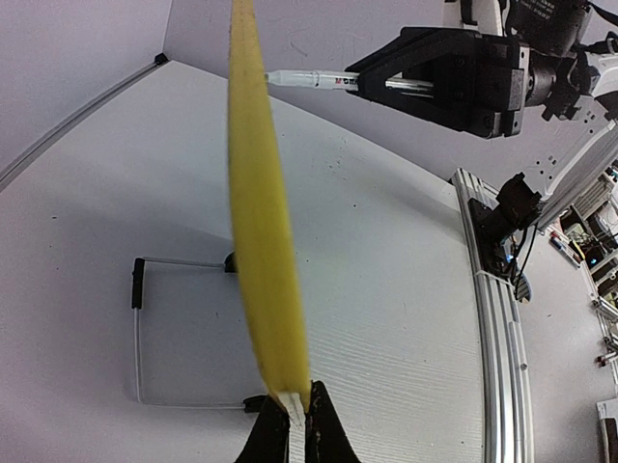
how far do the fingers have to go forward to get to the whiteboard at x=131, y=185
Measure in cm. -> 30.8 cm ahead.
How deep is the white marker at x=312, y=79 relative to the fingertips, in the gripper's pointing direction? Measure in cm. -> Approx. 10.8 cm.
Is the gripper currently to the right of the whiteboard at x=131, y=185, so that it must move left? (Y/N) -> Y
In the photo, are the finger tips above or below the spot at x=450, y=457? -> In the photo, the finger tips are above the spot at x=450, y=457.
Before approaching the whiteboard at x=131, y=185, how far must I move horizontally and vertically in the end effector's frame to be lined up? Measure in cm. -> Aligning the claw with the whiteboard at x=131, y=185 in the gripper's frame takes 22.0 cm left and 3.2 cm down.
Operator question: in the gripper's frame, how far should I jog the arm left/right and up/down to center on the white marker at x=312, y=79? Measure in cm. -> It's 0.5 cm right and 8.7 cm up in the gripper's frame.
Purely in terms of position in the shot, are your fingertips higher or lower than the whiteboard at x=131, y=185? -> In the shot, the fingertips appear lower than the whiteboard at x=131, y=185.
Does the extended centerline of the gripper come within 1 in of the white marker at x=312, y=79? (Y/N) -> N
